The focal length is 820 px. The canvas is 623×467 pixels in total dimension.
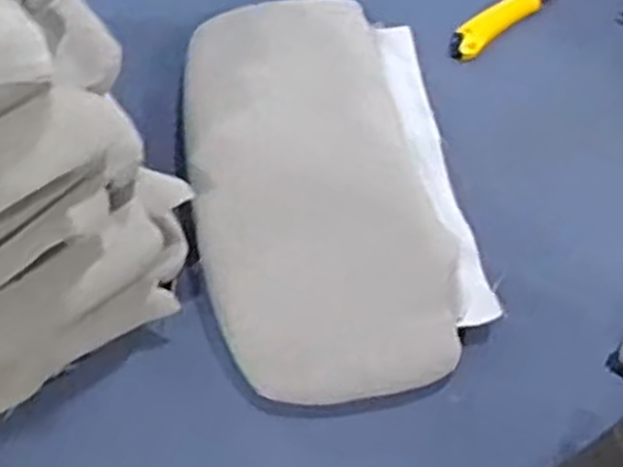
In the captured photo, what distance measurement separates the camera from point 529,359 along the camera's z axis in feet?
2.446

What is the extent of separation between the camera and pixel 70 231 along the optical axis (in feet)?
1.963

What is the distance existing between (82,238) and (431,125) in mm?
390

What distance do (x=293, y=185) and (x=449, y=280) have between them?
167mm

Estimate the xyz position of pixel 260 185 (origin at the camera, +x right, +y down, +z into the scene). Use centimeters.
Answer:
(-4.7, -4.4, 75.9)

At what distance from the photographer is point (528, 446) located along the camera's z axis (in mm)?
719

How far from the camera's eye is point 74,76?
0.530 meters

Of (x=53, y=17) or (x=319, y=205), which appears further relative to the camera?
(x=319, y=205)

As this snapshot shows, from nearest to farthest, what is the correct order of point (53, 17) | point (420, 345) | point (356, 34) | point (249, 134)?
point (53, 17)
point (420, 345)
point (249, 134)
point (356, 34)

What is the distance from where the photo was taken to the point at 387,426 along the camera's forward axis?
725 mm

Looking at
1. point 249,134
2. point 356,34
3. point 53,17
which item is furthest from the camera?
point 356,34

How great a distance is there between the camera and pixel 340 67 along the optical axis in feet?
2.798

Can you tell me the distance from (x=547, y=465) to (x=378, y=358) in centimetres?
17.6

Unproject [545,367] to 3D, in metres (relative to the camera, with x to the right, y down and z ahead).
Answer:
(0.211, 0.121, 0.743)

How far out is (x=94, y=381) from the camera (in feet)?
2.306

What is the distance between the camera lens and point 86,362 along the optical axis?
70.8 cm

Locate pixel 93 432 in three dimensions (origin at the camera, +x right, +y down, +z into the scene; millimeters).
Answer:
(-181, 165, 685)

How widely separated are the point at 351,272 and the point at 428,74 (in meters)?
0.267

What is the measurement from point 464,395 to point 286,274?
0.193 m

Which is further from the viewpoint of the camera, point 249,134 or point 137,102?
point 137,102

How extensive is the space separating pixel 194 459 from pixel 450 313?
25.2 centimetres

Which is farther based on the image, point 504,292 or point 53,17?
point 504,292

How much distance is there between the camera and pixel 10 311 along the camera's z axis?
2.072 ft
